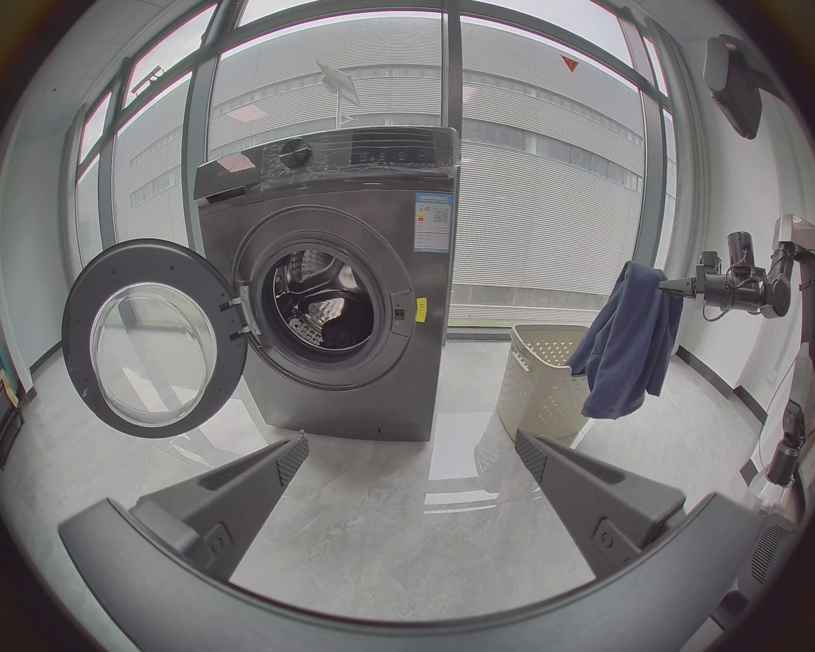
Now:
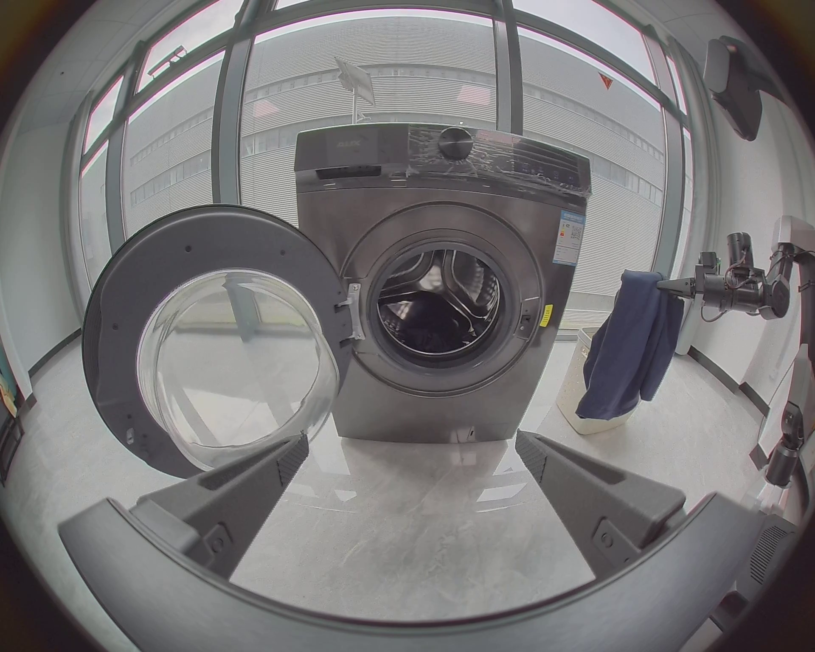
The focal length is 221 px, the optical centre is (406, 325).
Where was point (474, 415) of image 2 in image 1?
[376, 412]
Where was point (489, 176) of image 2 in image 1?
[327, 176]
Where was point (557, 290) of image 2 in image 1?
[429, 281]
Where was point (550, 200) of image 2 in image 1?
[400, 184]
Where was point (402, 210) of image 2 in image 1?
[266, 221]
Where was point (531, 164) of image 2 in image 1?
[370, 153]
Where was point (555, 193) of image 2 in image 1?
[403, 176]
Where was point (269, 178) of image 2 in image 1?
hidden
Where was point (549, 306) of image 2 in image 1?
[422, 299]
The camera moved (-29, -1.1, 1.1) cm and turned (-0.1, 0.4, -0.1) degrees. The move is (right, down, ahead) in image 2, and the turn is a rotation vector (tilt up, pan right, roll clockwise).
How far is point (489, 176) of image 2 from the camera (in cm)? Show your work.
Match in image 1: (327, 176)
Lens distortion: too large to triangulate
Estimated depth: about 33.1 cm
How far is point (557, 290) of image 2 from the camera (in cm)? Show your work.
Match in image 1: (429, 281)
Lens distortion: too large to triangulate
Estimated depth: about 42.9 cm
